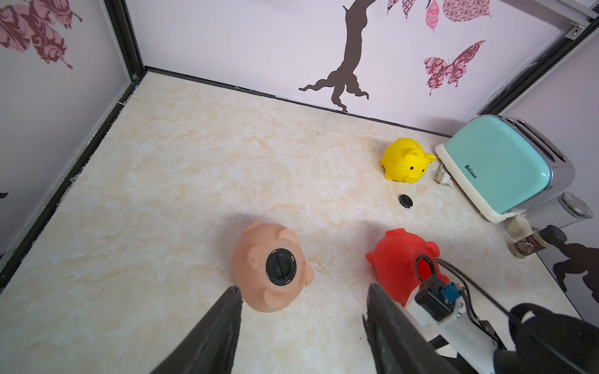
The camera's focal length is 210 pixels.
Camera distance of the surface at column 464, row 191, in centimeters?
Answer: 64.7 cm
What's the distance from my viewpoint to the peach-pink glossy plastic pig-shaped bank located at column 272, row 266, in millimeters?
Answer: 280 mm
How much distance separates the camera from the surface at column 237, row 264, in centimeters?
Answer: 28.2 cm
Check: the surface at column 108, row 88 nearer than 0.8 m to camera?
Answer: yes
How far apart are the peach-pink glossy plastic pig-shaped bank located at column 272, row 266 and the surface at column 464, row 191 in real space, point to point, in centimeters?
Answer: 65.7 cm
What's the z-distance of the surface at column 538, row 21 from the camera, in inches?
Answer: 23.6 in
